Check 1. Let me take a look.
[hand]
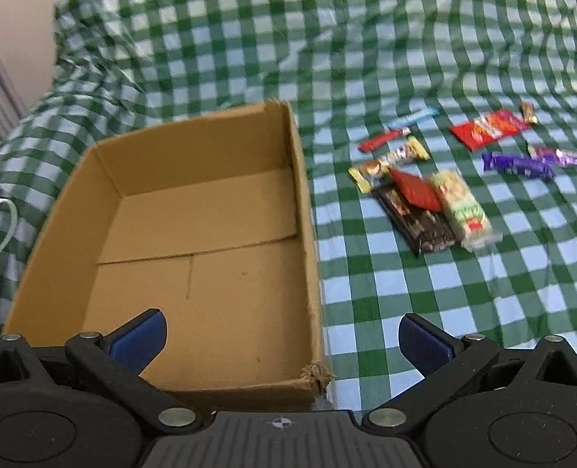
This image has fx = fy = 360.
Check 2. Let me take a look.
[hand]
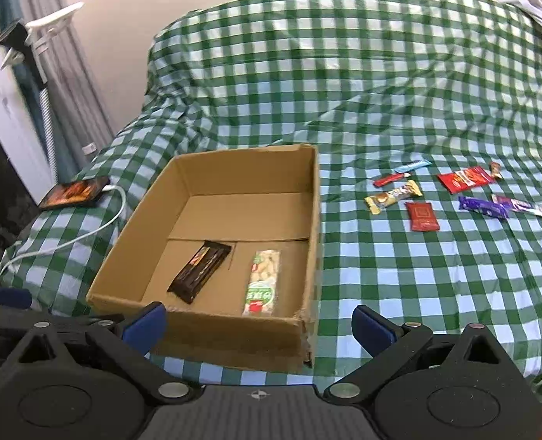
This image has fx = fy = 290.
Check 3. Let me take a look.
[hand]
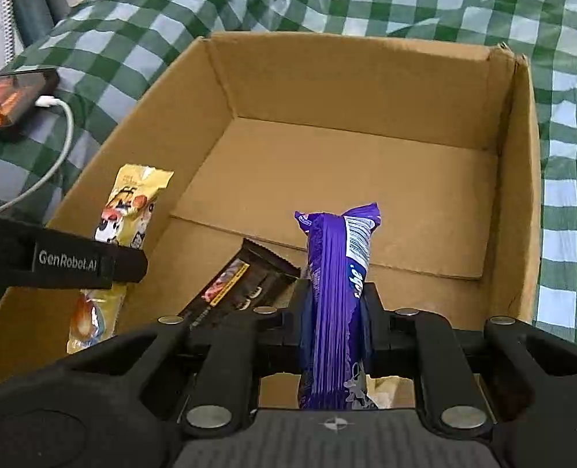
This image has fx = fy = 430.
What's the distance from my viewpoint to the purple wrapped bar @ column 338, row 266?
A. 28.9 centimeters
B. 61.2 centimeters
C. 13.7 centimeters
C.
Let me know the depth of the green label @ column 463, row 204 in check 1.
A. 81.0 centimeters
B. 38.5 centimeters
B.
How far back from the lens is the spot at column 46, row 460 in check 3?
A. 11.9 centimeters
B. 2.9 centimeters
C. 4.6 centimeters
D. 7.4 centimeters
C.
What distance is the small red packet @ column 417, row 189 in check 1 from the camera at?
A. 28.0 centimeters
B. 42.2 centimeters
B.
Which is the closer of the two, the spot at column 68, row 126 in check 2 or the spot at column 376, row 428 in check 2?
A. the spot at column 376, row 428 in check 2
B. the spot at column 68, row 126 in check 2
A.
